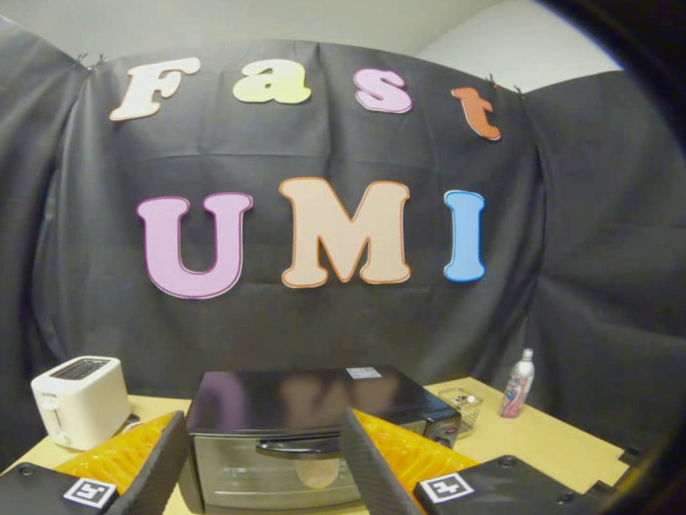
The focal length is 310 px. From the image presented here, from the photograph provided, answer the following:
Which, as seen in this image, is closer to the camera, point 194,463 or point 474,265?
point 194,463

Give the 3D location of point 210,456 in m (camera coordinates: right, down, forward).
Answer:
(-0.127, 0.239, 0.236)

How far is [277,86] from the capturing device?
2.524 feet

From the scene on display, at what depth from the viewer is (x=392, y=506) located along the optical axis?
0.063m

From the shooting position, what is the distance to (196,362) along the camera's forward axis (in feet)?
2.233

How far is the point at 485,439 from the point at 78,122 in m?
1.423

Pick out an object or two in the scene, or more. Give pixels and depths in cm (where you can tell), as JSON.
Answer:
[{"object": "toaster oven", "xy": [310, 438], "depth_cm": 27.3}, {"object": "white toaster", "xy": [80, 401], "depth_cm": 31.4}, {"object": "small clear container", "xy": [462, 408]}, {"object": "slim bottle", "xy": [518, 384], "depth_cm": 58.4}]

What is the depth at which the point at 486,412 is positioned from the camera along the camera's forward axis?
2.093ft

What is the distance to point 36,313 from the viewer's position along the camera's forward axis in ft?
1.723

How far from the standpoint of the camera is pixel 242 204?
727 millimetres

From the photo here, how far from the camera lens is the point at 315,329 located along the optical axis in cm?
76.5

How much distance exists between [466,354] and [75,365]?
1.068 m

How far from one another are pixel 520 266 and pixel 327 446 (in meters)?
0.967

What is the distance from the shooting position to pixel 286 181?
0.759m

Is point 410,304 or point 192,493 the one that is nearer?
point 192,493

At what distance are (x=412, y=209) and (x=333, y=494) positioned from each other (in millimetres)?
780

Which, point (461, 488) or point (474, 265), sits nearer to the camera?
point (461, 488)

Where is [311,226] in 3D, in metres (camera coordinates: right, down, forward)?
(-0.075, -0.090, 0.770)
